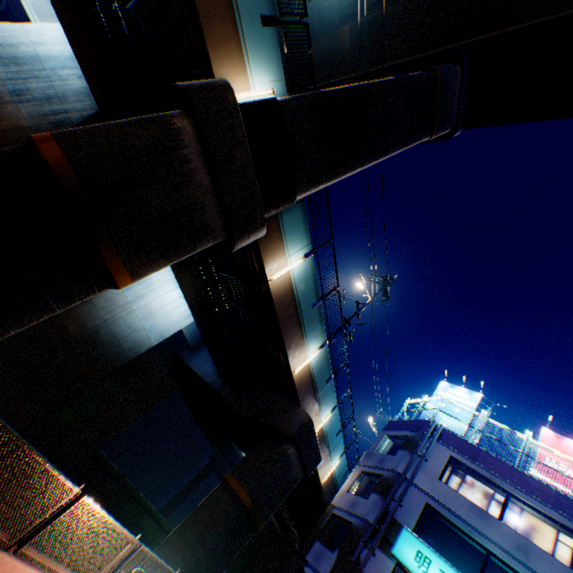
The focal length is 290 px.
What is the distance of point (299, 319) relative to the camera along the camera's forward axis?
1269 centimetres

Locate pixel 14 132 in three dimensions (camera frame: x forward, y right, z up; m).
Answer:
(11.36, -10.77, 6.12)

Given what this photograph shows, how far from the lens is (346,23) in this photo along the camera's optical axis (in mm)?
19516

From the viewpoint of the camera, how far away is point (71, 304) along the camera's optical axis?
613 cm

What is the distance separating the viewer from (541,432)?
17688 millimetres

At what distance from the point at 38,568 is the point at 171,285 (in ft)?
43.9

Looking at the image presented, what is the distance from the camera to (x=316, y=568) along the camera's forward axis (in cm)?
1380

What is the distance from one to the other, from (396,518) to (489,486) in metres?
5.36

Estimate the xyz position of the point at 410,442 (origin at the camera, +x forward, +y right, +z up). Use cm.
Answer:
(1703, 737, -929)

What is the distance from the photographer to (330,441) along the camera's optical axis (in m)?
18.0

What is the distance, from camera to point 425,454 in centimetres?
1594

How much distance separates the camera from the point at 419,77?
13.2 meters

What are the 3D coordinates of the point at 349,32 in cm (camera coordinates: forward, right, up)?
(1827, 402, 1618)

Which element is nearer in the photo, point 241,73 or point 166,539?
point 241,73

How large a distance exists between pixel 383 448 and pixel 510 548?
7555mm

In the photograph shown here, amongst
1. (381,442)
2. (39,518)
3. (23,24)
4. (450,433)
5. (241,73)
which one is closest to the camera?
(39,518)

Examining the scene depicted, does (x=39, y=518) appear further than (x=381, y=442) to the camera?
No

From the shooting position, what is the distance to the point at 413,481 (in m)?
15.3

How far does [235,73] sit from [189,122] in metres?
2.51

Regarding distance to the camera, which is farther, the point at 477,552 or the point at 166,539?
the point at 477,552

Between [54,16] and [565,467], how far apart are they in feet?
102

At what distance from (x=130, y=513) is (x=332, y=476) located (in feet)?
52.3

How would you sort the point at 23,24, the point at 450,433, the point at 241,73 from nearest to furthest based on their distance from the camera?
the point at 241,73, the point at 23,24, the point at 450,433
